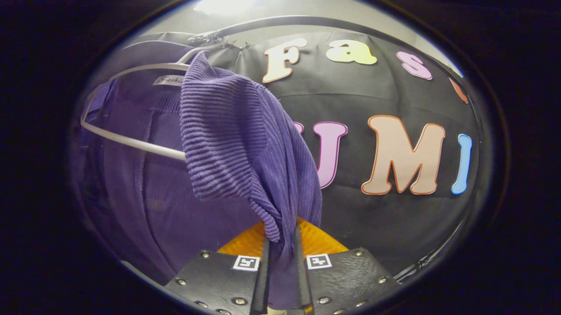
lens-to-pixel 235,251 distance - 7.6 centimetres
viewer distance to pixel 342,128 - 43.5 centimetres
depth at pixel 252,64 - 68.0 centimetres
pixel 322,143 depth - 47.8 centimetres
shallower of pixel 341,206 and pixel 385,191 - pixel 385,191
